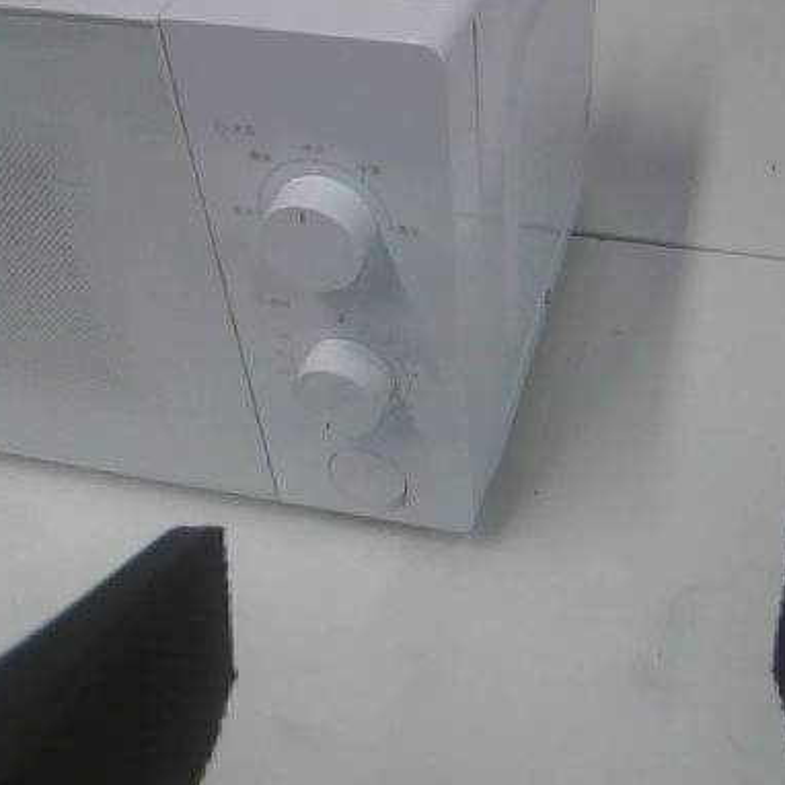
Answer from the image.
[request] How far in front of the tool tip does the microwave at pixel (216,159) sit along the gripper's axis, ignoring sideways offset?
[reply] 24.9 cm
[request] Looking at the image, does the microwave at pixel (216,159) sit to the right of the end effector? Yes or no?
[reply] no
